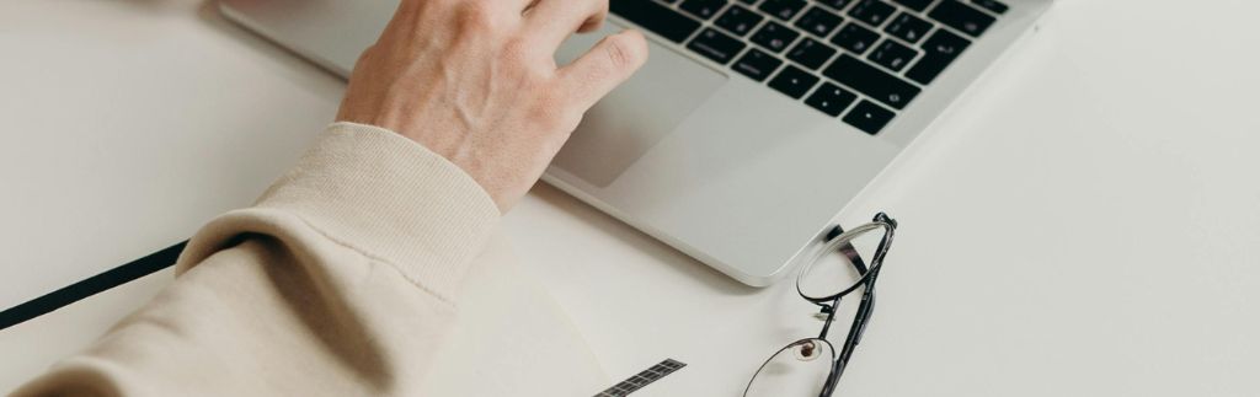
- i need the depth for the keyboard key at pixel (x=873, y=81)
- 91.5 centimeters, roughly.
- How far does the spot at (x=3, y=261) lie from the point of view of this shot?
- It's roughly 85.2 centimeters from the lens.
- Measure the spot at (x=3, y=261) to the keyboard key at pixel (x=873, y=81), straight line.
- About 36.9 centimeters.
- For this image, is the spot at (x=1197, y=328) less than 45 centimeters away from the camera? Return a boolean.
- false
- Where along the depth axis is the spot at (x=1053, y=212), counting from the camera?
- Roughly 87.7 centimeters.
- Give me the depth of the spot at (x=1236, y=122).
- The spot at (x=1236, y=122) sits about 92.1 centimeters away.
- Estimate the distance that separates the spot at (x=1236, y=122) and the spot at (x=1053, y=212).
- I get 10.6 centimeters.
